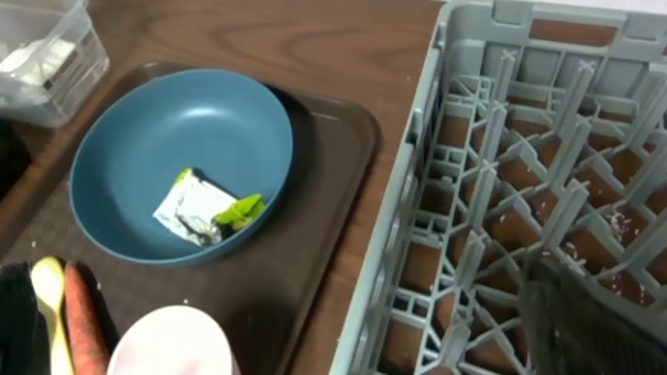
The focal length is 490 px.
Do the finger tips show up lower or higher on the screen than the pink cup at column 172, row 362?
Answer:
higher
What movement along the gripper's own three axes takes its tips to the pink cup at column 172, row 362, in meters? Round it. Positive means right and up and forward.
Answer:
(-0.06, -0.18, +0.13)
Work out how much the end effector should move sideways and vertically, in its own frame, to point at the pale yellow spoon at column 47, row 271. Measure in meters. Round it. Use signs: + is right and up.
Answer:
(-0.19, -0.22)
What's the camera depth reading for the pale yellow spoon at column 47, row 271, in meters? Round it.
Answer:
0.43
